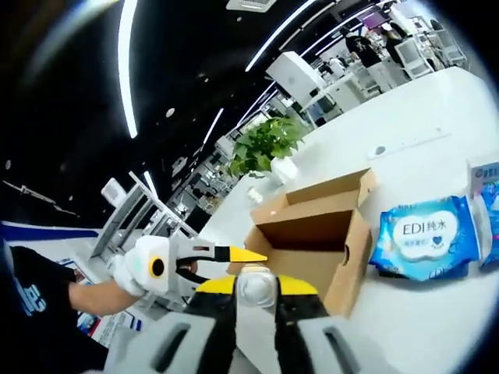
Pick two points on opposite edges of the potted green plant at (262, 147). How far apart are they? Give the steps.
Physical size ≈ 16.2 cm
Edges: (247, 130), (272, 159)
Size in the image = √((272 - 247)² + (159 - 130)²) = 38 px
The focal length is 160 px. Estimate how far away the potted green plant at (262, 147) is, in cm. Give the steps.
Depth = focal length × physical size / size in the image = 160 × 16.2 / 38 = 68.2 cm
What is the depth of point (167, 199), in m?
5.952
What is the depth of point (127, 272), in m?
0.143
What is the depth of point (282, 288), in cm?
9.1
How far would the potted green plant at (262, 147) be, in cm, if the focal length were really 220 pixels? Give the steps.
Depth = focal length × physical size / size in the image = 220 × 16.2 / 38 = 93.8 cm
